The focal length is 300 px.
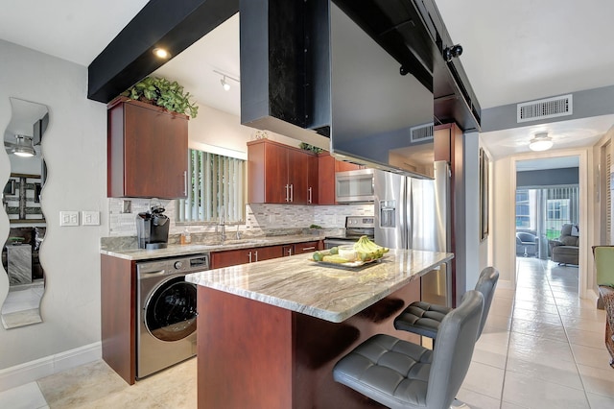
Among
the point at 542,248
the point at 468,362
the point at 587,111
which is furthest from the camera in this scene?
the point at 542,248

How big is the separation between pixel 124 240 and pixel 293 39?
2.41 meters

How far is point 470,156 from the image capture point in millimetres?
3764

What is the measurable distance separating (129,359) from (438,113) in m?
3.53

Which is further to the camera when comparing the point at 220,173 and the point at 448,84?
the point at 220,173

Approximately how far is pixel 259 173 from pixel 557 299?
4.49m

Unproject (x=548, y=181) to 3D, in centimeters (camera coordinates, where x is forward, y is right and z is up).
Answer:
(782, 623, 58)

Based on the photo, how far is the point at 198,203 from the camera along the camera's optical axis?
3467mm

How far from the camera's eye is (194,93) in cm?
327

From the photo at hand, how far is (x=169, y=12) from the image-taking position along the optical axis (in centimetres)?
173

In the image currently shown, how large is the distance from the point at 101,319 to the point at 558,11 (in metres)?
4.14

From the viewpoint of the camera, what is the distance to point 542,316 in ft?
11.8

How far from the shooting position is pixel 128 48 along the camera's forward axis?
208cm

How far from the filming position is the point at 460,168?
3.64 meters

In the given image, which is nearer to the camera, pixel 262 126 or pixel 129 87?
pixel 262 126

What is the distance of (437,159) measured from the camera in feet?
11.6

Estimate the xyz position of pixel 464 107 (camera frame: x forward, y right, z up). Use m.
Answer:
(2.89, 1.51, 0.93)

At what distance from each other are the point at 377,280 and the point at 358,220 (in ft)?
10.0

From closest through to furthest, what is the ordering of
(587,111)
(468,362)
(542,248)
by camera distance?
(468,362) → (587,111) → (542,248)

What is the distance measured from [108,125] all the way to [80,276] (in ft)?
4.40

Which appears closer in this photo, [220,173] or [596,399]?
[596,399]

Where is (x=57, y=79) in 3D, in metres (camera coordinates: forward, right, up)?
(2.47, -2.04, 1.02)

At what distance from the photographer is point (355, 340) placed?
1.53 meters
